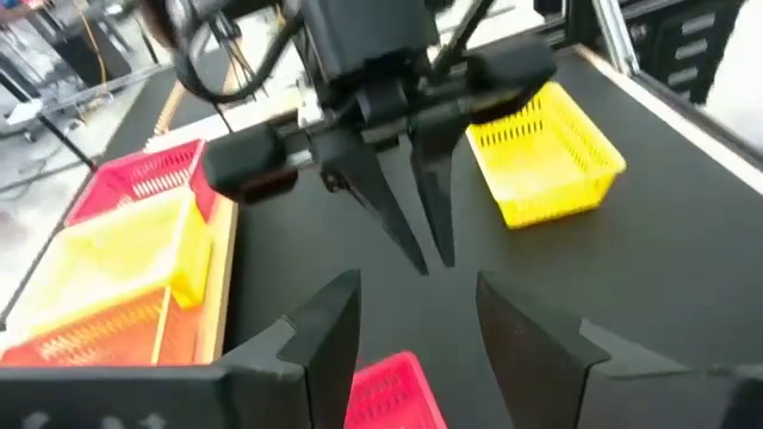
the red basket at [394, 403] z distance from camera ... 28.2 cm
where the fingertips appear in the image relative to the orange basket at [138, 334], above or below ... above
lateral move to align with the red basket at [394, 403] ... left by 0.4 cm
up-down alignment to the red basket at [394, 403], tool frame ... down by 16.9 cm
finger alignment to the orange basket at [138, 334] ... left by 22.9 cm, down by 15.7 cm
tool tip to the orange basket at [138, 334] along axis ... 18.6 cm
